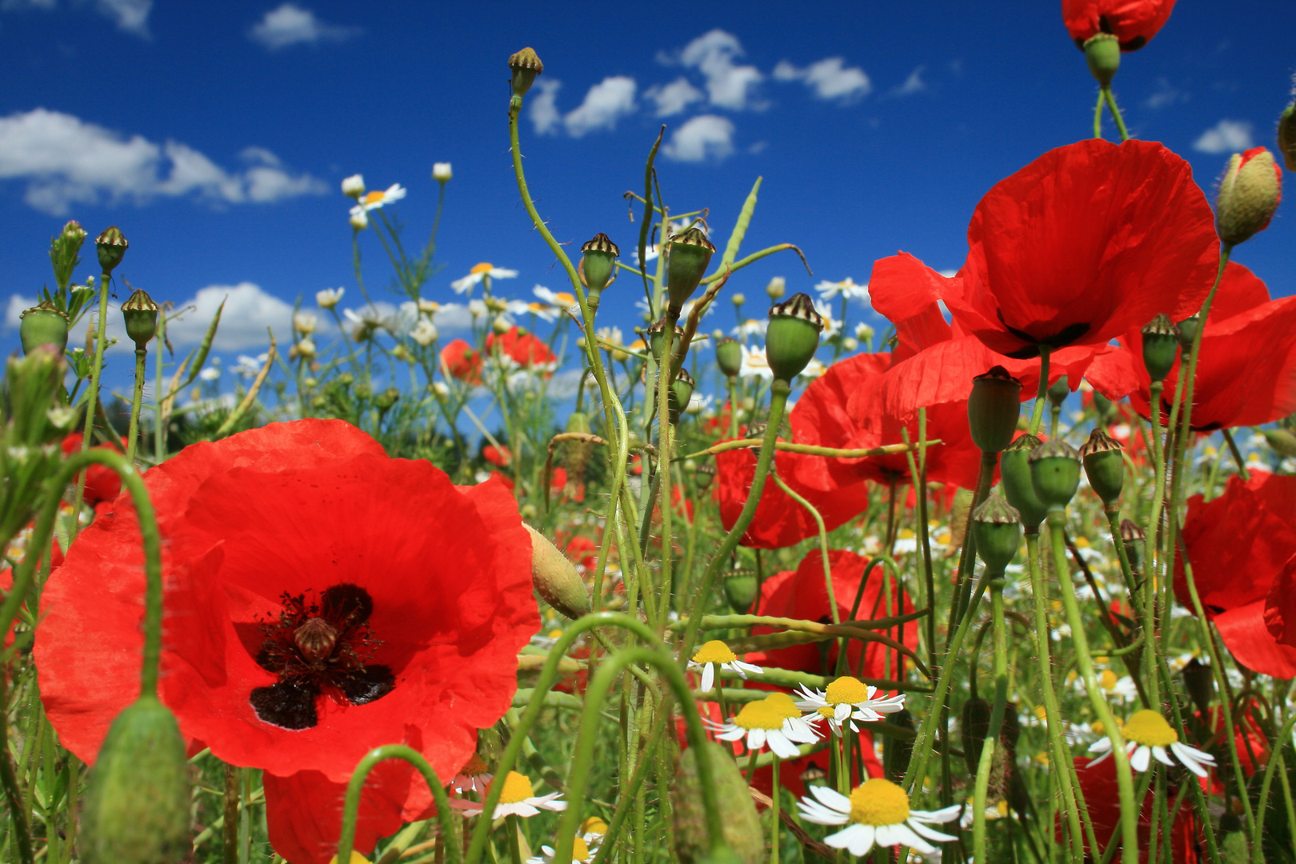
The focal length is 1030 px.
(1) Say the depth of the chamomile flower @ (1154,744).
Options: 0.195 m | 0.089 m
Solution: 0.195 m
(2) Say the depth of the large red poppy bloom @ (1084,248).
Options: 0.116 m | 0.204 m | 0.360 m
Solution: 0.204 m
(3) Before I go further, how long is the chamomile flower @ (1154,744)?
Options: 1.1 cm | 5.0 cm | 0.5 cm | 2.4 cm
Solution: 2.4 cm
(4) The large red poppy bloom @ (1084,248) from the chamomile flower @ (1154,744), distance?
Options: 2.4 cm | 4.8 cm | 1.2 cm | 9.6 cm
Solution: 9.6 cm
